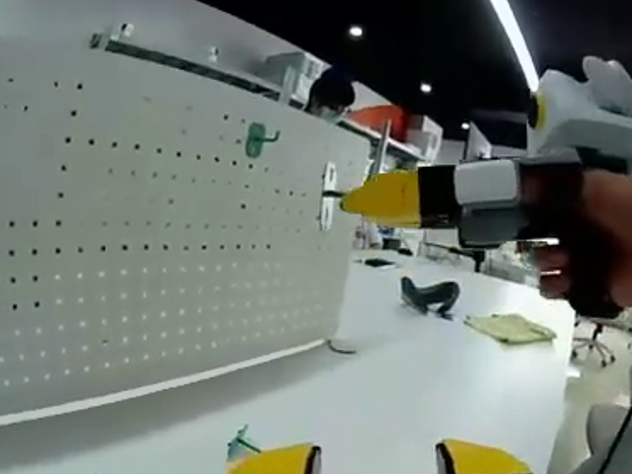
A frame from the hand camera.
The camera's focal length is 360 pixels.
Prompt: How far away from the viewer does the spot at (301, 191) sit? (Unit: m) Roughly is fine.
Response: Roughly 0.5 m.

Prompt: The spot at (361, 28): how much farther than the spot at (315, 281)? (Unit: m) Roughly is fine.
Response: Roughly 2.8 m.

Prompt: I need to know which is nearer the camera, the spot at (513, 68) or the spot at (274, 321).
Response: The spot at (274, 321).

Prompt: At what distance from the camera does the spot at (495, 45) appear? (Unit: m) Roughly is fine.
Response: Roughly 3.1 m.

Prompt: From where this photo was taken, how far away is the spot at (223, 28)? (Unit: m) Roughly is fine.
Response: Roughly 2.8 m.

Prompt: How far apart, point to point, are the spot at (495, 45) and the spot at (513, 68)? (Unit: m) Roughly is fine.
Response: Roughly 0.6 m.

